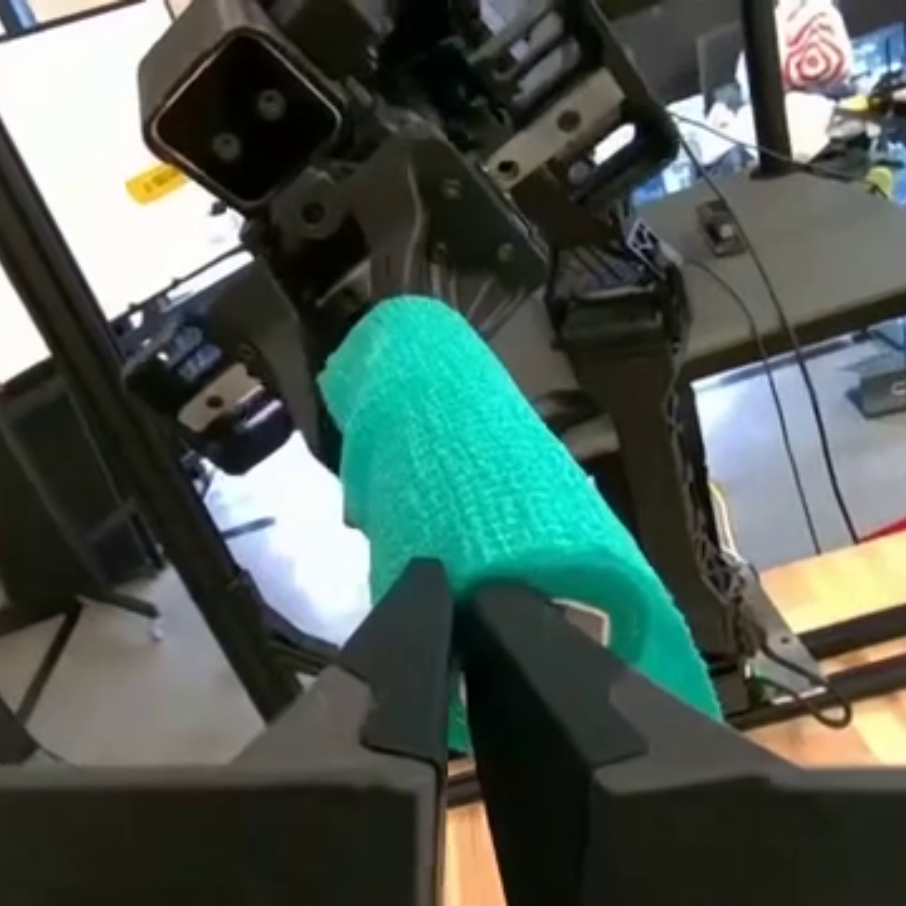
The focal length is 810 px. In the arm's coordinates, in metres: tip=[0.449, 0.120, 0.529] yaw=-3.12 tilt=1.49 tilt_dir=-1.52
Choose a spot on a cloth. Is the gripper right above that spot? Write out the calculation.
Cloth: at (471, 492)
Spot straight below the gripper: (460, 593)
Offset right in the image ≈ 0.006 m
Offset up in the image ≈ 0.007 m
Image right, in the arm's axes = (cos(yaw), sin(yaw)) = (cos(-3.12), sin(-3.12)) = (-1.000, -0.022)
Image up, in the arm's axes = (-sin(yaw), cos(yaw)) = (0.022, -1.000)
Move = offset right × image right + offset up × image up = 0.006 × (-1.000, -0.022) + 0.007 × (0.022, -1.000) = (-0.006, -0.007) m
Goal = tip + move = (0.449, 0.120) + (-0.006, -0.007) = (0.443, 0.113) m
Distance to move = √((-0.006)² + (-0.007)²) = 0.009 m
Lined up (within 0.02 m)? 0.009 < 0.02, so yes
